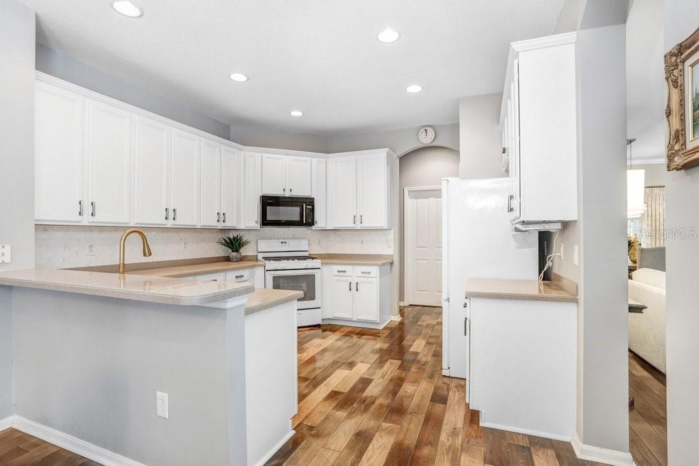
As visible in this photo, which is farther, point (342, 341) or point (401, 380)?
point (342, 341)

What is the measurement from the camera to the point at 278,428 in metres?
2.04

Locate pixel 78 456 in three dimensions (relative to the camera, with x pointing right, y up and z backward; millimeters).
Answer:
(-1509, -1244, -2008)

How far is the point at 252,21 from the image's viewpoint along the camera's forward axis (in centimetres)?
253

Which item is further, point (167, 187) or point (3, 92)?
point (167, 187)

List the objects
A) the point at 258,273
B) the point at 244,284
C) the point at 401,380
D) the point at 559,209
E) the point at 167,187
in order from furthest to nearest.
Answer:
the point at 258,273 → the point at 167,187 → the point at 401,380 → the point at 559,209 → the point at 244,284

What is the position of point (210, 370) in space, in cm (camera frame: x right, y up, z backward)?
(-64, -63, -165)

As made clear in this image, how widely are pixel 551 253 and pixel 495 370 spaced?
1.17 metres

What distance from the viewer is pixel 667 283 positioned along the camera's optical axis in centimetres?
116

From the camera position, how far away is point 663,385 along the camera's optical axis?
2760 millimetres

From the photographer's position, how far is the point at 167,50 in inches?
114

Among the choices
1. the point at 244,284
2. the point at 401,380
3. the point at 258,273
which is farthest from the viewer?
the point at 258,273

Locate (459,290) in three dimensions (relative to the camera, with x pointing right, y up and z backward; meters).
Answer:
(0.93, -0.49, -3.07)

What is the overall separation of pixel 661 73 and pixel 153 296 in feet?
14.5

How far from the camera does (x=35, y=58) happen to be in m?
2.54

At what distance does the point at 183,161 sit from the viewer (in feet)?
12.5

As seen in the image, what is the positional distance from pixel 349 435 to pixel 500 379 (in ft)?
3.25

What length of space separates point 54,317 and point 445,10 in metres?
3.12

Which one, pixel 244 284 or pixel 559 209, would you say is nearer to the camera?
pixel 244 284

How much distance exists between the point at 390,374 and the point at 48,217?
2886 mm

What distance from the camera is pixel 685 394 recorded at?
105 centimetres

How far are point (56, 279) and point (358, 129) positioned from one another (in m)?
4.08

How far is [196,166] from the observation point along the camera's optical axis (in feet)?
13.0
